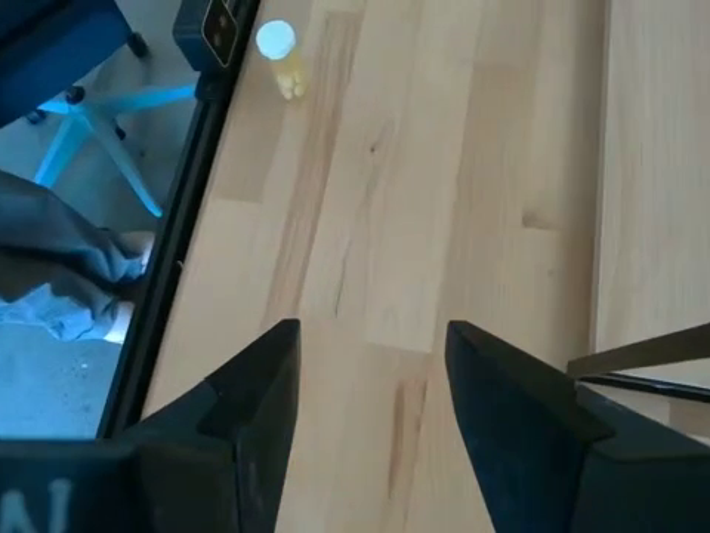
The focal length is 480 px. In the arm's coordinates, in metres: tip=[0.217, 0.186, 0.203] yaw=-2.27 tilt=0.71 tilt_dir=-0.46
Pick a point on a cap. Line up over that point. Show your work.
Cap: at (277, 34)
Where the gripper would land: (414, 395)
Offset right in the image ≈ -0.079 m
Offset up in the image ≈ 0.241 m
Image right, in the arm's axes = (cos(yaw), sin(yaw)) = (cos(-2.27), sin(-2.27)) = (-0.644, -0.765)
Image up, in the arm's axes = (-sin(yaw), cos(yaw)) = (0.765, -0.644)
Move = offset right * image right + offset up * image up = -0.079 * (-0.644, -0.765) + 0.241 * (0.765, -0.644) = (0.235, -0.095) m
New position = tip + move = (0.217, 0.186) + (0.235, -0.095) = (0.452, 0.091) m
Distance to move = sqrt(0.235^2 + (-0.095)^2) = 0.253 m
Lined up to begin with (within 0.02 m)? 0.253 >= 0.02, so no
